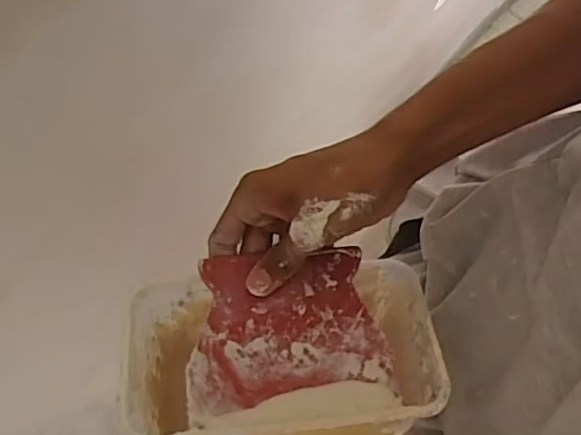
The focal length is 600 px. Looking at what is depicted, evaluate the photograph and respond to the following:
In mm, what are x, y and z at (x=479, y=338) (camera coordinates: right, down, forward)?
(125, 80, 394)

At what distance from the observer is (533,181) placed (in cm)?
38.6

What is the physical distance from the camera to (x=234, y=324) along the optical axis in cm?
37.1

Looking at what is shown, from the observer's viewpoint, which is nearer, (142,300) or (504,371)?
(504,371)

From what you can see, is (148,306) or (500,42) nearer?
(500,42)

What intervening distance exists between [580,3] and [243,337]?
0.29 m

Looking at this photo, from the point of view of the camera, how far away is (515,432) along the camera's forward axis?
36.7cm

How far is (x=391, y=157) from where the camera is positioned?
34.5 cm

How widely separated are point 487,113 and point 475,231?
0.09 metres

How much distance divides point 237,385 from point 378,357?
0.09 meters

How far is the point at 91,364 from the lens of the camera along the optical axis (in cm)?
146.2

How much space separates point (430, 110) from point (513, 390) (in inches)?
7.02

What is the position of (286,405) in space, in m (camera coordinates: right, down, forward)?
(-0.003, 0.111, 0.353)

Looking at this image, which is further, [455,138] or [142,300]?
[142,300]

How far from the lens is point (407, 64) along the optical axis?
5.040ft

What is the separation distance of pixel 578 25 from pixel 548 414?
23.1cm

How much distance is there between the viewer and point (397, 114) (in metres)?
0.35

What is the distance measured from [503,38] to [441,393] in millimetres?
221

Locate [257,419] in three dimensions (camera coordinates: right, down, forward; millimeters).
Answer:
(-19, 118, 348)

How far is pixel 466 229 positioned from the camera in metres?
0.42

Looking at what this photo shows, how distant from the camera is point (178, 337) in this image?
0.45 m
